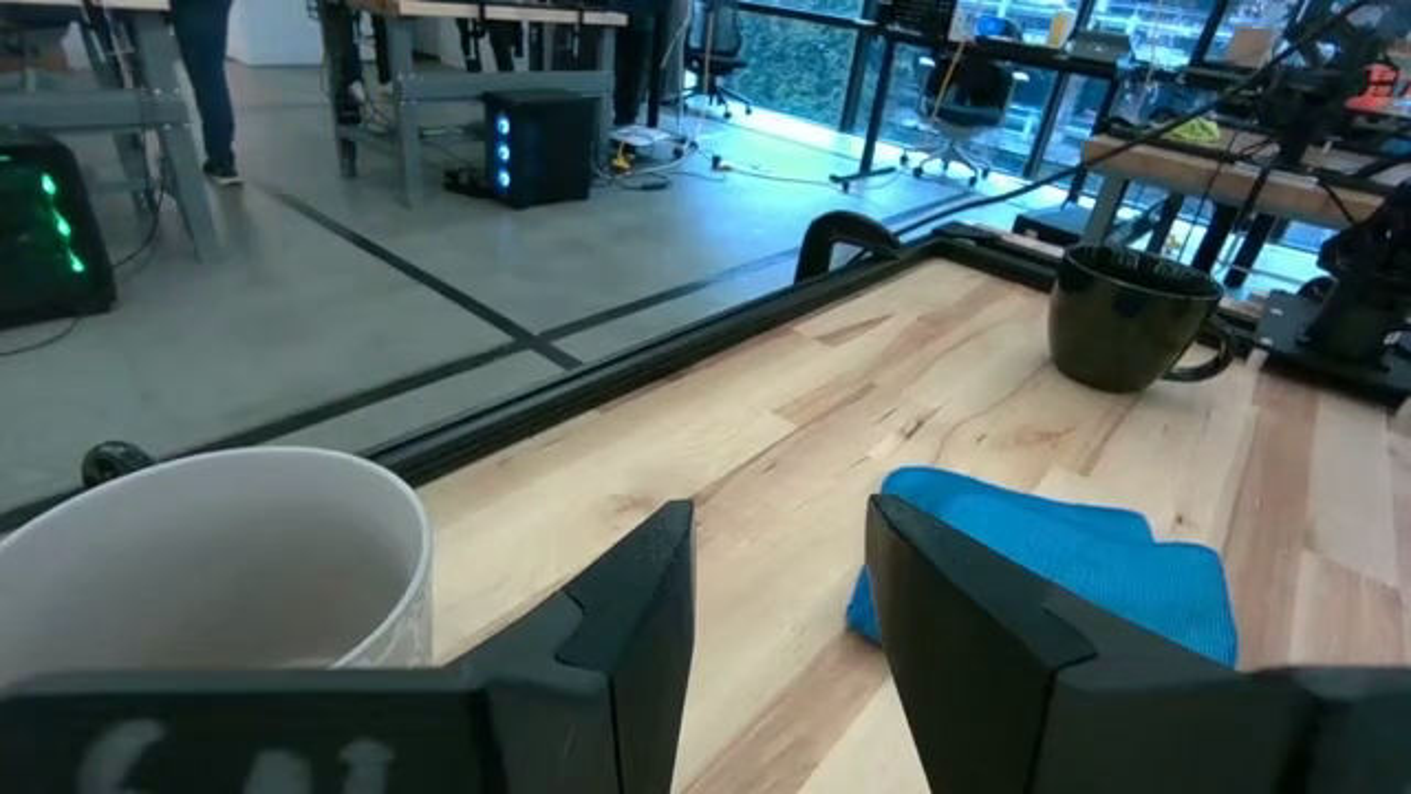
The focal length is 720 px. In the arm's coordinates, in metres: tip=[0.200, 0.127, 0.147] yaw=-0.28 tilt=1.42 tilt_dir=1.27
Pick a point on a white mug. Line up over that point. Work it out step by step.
White mug: at (210, 563)
Spot straight below the gripper: below the image
Offset right in the image ≈ -0.154 m
Offset up in the image ≈ 0.081 m
Image right, in the arm's axes = (cos(yaw), sin(yaw)) = (cos(-0.28), sin(-0.28)) = (0.961, -0.276)
Image up, in the arm's axes = (-sin(yaw), cos(yaw)) = (0.276, 0.961)
Move = offset right × image right + offset up × image up = -0.154 × (0.961, -0.276) + 0.081 × (0.276, 0.961) = (-0.126, 0.120) m
New position = tip + move = (0.200, 0.127) + (-0.126, 0.120) = (0.074, 0.247) m
Distance to move = √((-0.126)² + 0.120²) = 0.174 m
Lined up before moving (within 0.02 m)? 0.174 ≥ 0.02, so no
